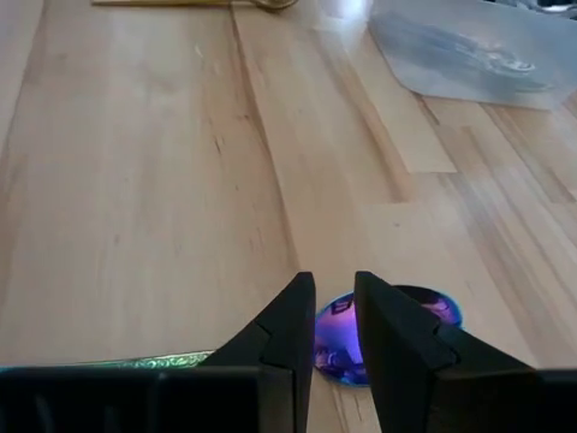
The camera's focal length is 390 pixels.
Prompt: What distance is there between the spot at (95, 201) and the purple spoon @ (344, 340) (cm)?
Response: 13.4 centimeters.

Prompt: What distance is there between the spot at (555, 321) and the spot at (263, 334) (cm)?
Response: 21.2 centimeters.

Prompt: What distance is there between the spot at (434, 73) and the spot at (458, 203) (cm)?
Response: 13.1 centimeters.

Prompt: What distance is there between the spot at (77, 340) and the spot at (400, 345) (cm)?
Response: 13.2 centimeters.

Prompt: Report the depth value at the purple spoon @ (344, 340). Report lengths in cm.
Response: 16.3 centimeters.

